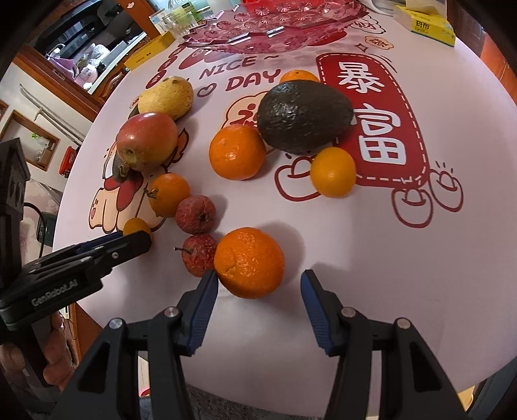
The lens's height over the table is 13.9cm.
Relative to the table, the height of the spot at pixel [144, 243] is 2.8cm.
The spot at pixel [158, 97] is 5.0cm above the table.
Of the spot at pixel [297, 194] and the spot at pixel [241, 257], the spot at pixel [241, 257] is higher.
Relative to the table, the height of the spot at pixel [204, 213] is 1.9cm.
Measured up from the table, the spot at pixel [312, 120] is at 4.1cm.
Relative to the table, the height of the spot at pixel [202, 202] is 2.1cm.
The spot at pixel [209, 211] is 1.6cm above the table.
